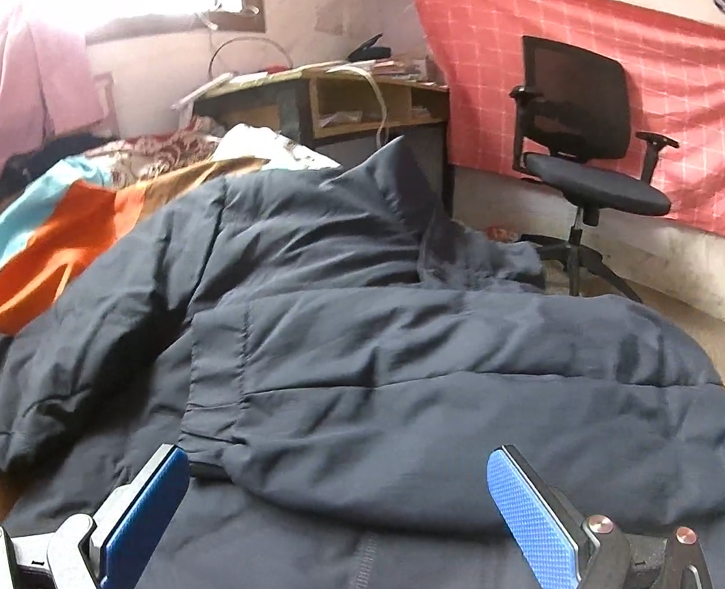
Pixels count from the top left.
Input: If you measured straight from the cluttered wooden desk at pixel (356, 104) to the black office chair at pixel (589, 133) with a ruler, what would you get? Measure in centimeters. Answer in JSON.
Output: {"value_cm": 90.2}
Input: Say whether the spot at (374, 577) is located less than 7 centimeters from the camera that shot this. Answer in JSON.
Output: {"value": false}
Input: How far from the spot at (581, 332) is the dark navy padded jacket at pixel (403, 349)? Measure in centimeters. Answer in JSON.
Output: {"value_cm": 12.4}
Input: How much farther from the viewer is the black office chair at pixel (589, 133) than the dark navy padded jacket at pixel (403, 349)? Measure in centimeters. Answer in JSON.
Output: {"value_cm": 85.2}
Input: Which is nearer to us in this shot, the cluttered wooden desk at pixel (356, 104) or the spot at (246, 284)? Answer in JSON.
Output: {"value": "spot at (246, 284)"}
Input: Quick one: depth of the spot at (476, 357)? Measure in centimeters. Answer in JSON.
Output: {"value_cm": 18.4}
